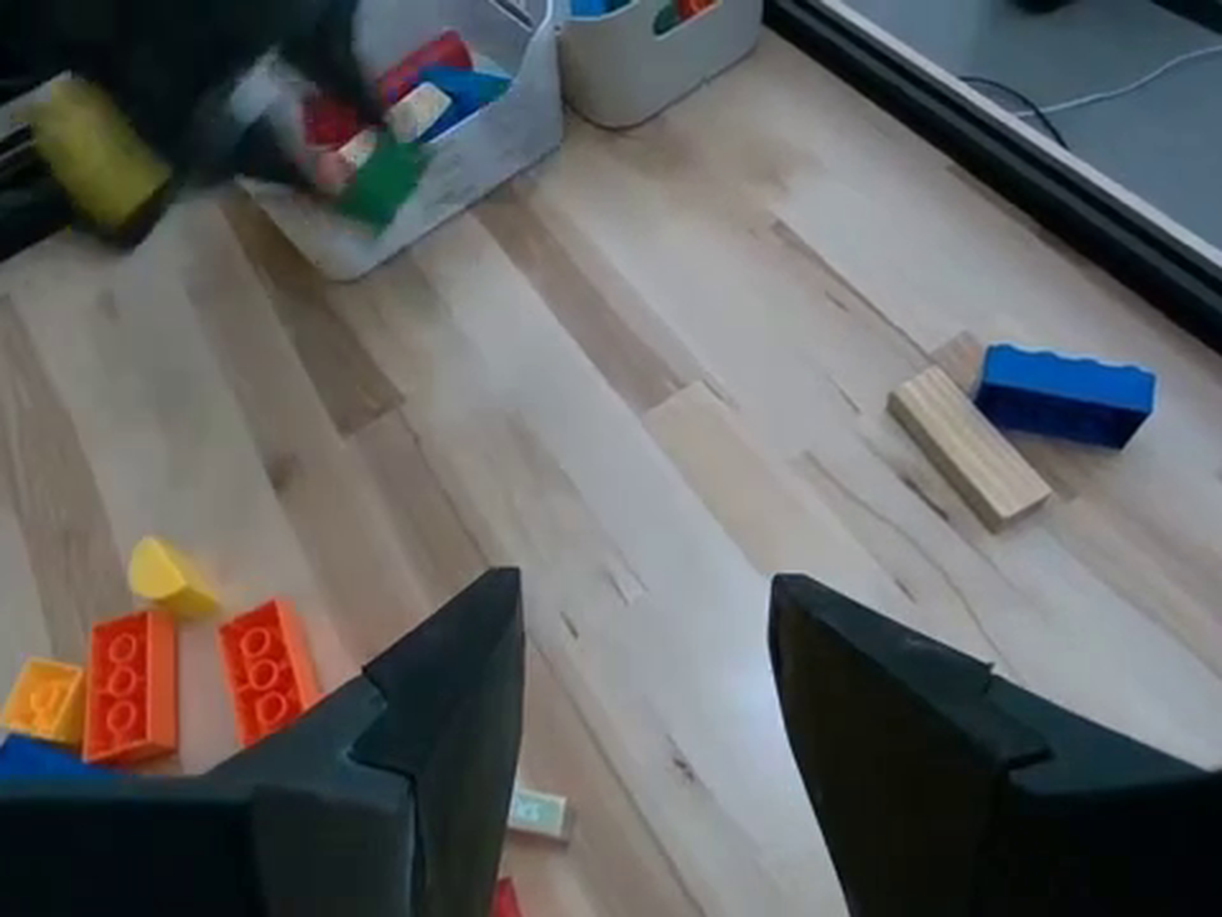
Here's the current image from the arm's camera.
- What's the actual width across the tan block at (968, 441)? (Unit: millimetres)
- 28 mm.
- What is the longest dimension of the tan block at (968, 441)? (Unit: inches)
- 3.0 in.
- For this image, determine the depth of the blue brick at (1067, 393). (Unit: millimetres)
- 337 mm.
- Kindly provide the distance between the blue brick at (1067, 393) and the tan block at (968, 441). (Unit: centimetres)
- 4.2 cm.
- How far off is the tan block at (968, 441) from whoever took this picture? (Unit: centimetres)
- 35.4 cm.
